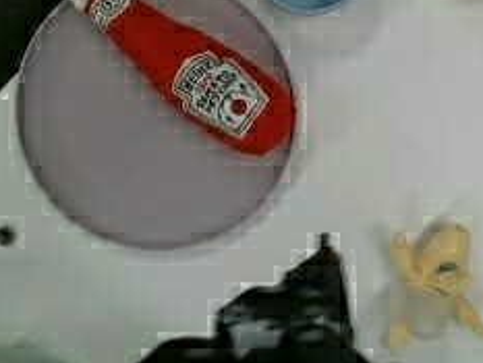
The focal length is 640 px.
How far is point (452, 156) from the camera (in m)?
0.597
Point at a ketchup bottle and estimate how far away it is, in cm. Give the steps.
Position in the image: (214, 86)
Opposite edges: (160, 90), (203, 31)
Size in the image = sqrt((203 - 160)**2 + (90 - 31)**2) = 73 px
True size ~ 6.3 cm
Distance = focal length * true size / size in the image = 640 * 6.3 / 73 = 55.2 cm
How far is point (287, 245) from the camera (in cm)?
59.3
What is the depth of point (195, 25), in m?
0.591
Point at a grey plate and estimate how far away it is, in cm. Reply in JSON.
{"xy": [137, 175], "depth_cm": 58.8}
